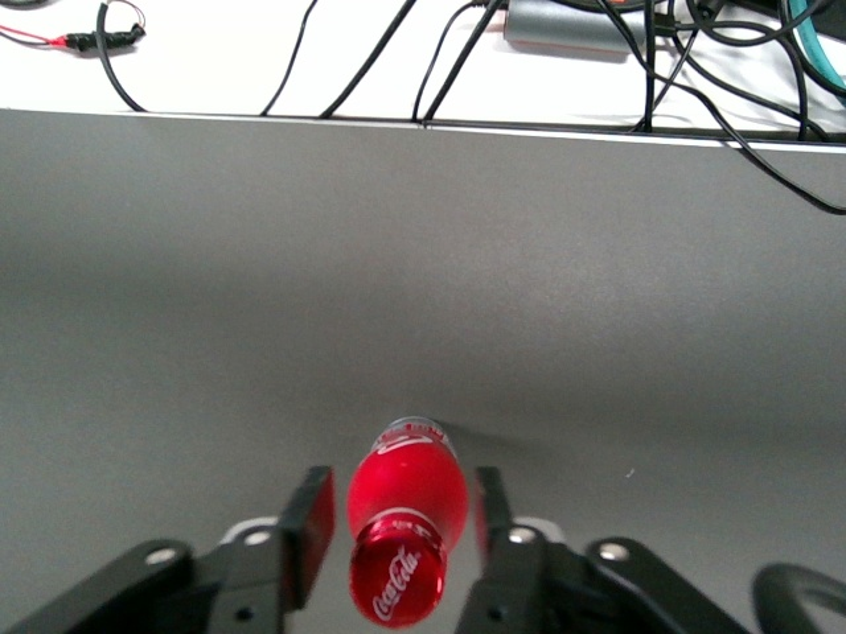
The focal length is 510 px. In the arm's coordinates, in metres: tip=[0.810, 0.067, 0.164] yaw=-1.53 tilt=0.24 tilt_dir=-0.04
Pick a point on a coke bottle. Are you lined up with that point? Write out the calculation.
Coke bottle: at (406, 499)
Going straight down, the gripper lands at: (402, 470)
Gap right in the image ≈ 0.002 m
Gap up in the image ≈ -0.007 m
Image right, in the arm's axes = (cos(yaw), sin(yaw)) = (cos(-1.53), sin(-1.53)) = (0.041, -0.999)
Image up, in the arm's axes = (-sin(yaw), cos(yaw)) = (0.999, 0.041)
Move = gap right × image right + gap up × image up = 0.002 × (0.041, -0.999) + (-0.007) × (0.999, 0.041) = (-0.007, -0.002) m
New position = tip + move = (0.810, 0.067) + (-0.007, -0.002) = (0.803, 0.065) m
Distance to move = √((-0.007)² + (-0.002)²) = 0.007 m
Lined up (within 0.02 m)? 0.007 < 0.02, so yes
